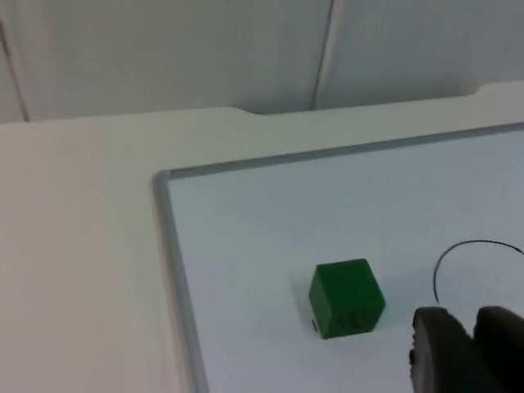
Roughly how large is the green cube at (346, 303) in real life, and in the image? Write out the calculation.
True span ≈ 6.6 cm
Opposite edges: (340, 262), (352, 334)
Span in the image = √((352 − 340)² + (334 − 262)²) = 73 px
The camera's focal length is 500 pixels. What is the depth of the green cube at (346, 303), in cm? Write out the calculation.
Depth = focal length × true span / span in the image = 500 × 6.6 / 73 = 45.2 cm
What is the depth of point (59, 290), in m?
0.476
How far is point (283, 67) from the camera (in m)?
0.705
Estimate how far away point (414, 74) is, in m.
0.781
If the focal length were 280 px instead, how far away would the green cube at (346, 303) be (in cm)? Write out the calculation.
Depth = focal length × true span / span in the image = 280 × 6.6 / 73 = 25.3 cm
